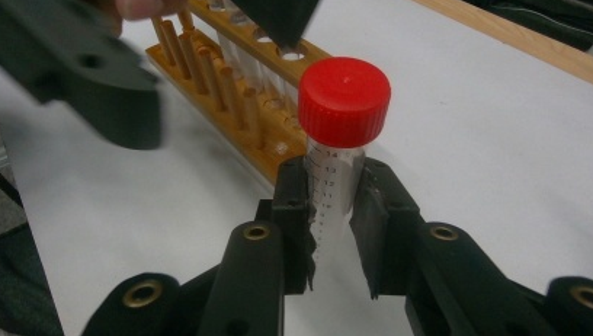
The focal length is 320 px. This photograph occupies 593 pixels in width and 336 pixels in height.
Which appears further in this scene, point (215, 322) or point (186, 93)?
point (186, 93)

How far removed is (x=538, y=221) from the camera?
0.766 feet

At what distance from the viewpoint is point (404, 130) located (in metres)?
0.291

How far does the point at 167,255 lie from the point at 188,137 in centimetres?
11.2

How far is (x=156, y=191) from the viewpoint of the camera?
0.832 ft

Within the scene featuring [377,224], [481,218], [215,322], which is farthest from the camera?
[481,218]

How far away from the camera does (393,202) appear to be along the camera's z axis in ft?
0.242

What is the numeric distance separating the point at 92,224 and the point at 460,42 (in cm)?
42.1

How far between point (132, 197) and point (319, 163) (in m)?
0.222

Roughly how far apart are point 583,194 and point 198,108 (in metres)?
0.338

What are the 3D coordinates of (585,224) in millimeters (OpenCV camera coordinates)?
(215, 42, 232)

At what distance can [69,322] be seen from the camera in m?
0.196

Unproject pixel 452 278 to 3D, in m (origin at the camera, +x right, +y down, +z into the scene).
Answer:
(0.028, 0.020, 0.056)

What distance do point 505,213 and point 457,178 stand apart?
0.043 metres

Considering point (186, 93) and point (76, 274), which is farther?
point (186, 93)

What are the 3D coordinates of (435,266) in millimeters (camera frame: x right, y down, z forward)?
(26, 19, 60)

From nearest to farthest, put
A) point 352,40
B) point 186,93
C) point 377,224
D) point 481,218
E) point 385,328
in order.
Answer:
1. point 377,224
2. point 385,328
3. point 481,218
4. point 186,93
5. point 352,40

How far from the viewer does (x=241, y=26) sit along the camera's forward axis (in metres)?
0.241

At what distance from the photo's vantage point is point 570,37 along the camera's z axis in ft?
4.713

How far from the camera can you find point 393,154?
274 mm

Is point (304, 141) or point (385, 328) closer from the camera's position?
point (385, 328)

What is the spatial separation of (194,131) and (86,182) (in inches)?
3.78

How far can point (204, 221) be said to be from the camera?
0.779ft
